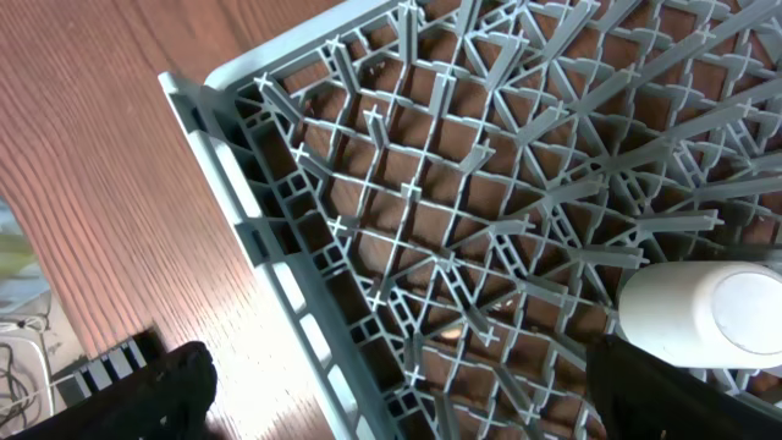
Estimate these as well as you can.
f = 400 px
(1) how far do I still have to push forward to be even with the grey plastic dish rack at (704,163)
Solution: 23.5 cm more.
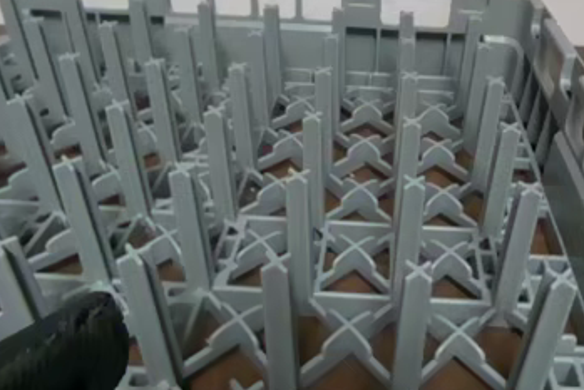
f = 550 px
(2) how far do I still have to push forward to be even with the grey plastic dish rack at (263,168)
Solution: 26.6 cm more.
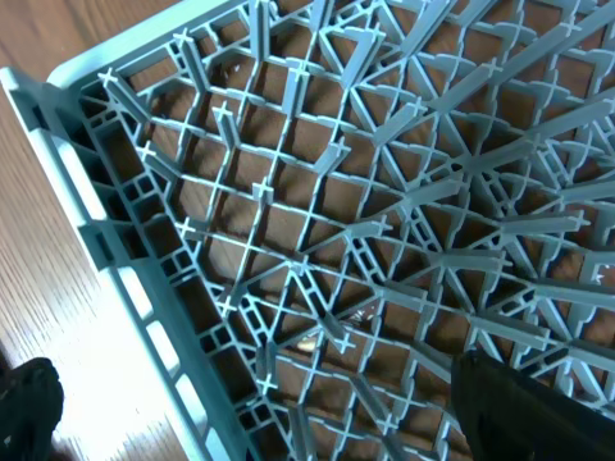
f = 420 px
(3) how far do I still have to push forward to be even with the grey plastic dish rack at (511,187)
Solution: 23.2 cm more.
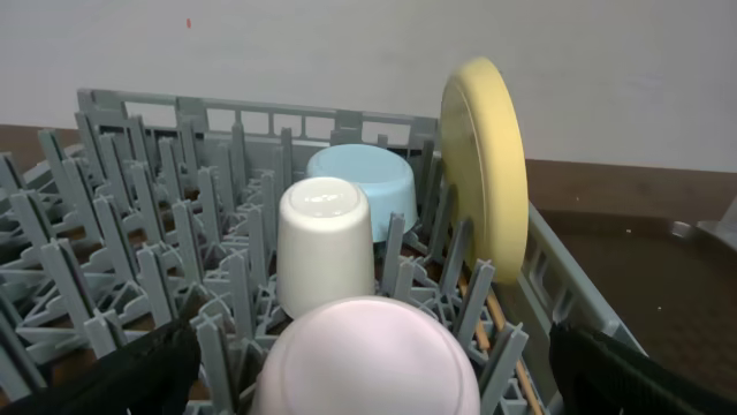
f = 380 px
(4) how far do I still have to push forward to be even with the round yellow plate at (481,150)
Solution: 17.9 cm more.
